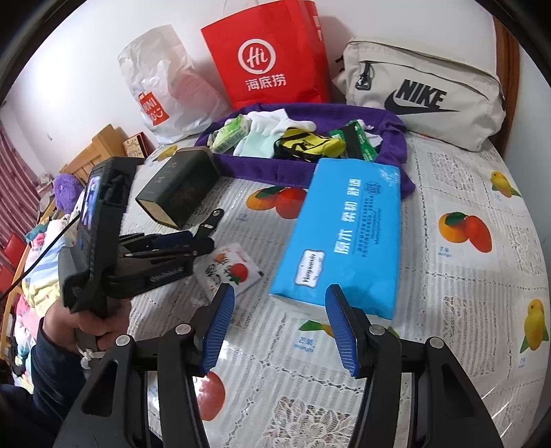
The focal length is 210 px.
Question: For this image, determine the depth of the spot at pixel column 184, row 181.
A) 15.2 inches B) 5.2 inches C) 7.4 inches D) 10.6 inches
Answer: D

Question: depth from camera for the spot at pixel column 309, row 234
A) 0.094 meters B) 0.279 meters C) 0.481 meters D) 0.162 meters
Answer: D

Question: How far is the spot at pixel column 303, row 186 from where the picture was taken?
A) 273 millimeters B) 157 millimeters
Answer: A

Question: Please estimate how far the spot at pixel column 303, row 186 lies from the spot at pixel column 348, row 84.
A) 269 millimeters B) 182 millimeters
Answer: A

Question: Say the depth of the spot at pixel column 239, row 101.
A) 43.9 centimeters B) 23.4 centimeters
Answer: A

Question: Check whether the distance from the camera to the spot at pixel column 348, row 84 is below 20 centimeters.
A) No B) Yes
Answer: A

